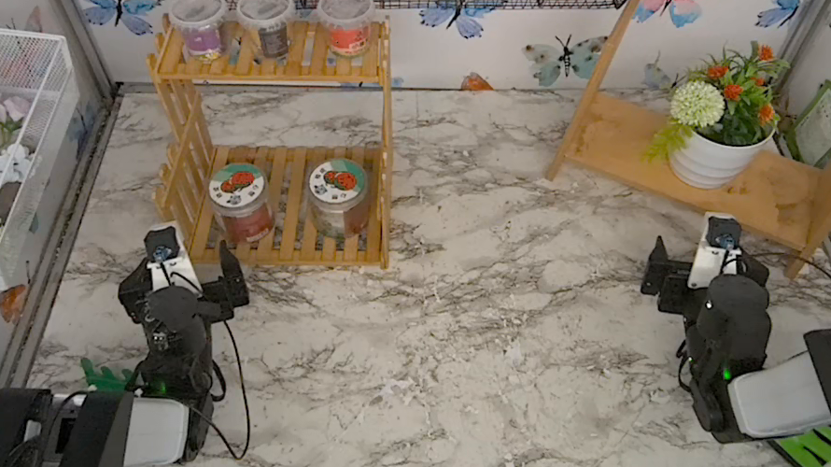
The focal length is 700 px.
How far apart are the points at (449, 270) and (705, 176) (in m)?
0.382
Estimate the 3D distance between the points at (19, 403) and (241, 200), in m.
0.483
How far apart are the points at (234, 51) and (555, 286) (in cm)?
54.0
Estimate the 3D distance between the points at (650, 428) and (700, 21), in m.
0.651
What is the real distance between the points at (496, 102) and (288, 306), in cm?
50.2
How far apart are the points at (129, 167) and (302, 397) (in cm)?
48.9
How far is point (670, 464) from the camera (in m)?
0.839
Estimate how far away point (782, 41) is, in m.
1.187
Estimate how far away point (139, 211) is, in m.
1.070
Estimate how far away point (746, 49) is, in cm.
92.5
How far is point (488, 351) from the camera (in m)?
0.931
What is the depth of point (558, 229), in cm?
105.3
